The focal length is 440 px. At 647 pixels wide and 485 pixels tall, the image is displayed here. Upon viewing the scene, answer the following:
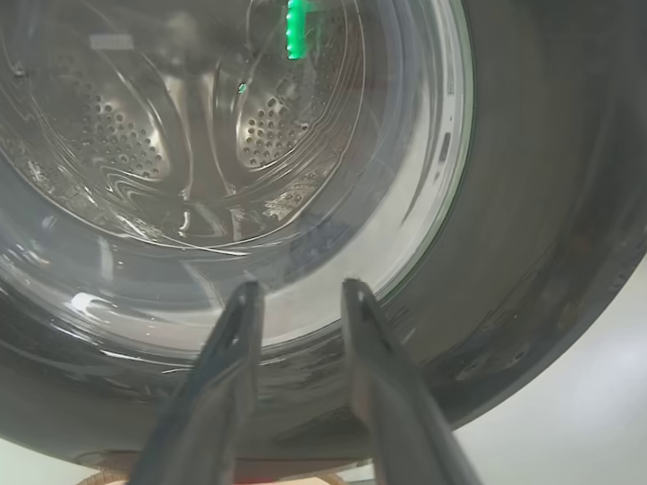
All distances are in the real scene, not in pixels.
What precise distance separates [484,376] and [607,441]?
0.63 meters

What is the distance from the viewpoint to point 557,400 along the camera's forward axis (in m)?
0.79

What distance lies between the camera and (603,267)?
23.4 centimetres

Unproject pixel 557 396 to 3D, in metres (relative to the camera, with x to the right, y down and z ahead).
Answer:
(0.411, 0.273, 0.792)

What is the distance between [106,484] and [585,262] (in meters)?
0.41

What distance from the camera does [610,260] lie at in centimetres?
23.1

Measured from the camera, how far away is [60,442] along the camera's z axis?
283mm

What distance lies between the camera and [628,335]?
0.99 meters

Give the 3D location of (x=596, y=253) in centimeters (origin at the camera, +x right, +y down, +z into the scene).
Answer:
(14.4, 0.6, 23.5)

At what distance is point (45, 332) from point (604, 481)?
2.527 feet

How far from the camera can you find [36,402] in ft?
0.92

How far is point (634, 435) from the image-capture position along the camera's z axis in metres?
0.75

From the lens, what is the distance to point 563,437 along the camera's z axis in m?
0.72

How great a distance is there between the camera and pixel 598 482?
659mm

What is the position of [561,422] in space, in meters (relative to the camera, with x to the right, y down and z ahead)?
(0.392, 0.298, 0.742)
